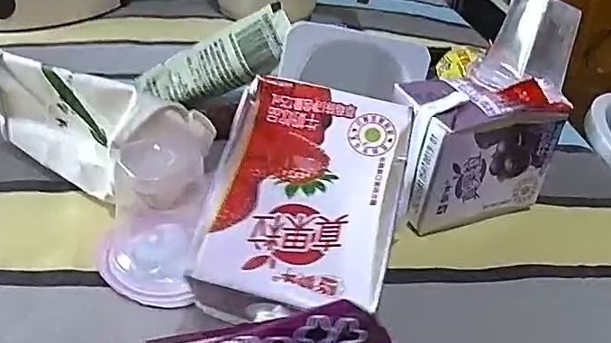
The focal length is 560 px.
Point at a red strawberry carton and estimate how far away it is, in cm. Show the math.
Location: (303, 196)
Edge pixels: (212, 173), (398, 216)
Size in pixels = sqrt((398 - 212)**2 + (216 - 173)**2) = 191 px
Actual size ~ 5.3 cm
Distance = focal length * actual size / size in pixels = 560 * 5.3 / 191 = 15.5 cm
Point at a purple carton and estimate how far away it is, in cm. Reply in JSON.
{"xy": [480, 159], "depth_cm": 20.8}
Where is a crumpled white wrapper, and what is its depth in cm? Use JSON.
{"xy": [61, 116], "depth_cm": 19.4}
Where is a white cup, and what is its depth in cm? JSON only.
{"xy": [349, 62], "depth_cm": 22.7}
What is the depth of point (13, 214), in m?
0.192
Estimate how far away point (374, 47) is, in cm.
22.2
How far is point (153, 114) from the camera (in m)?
0.175
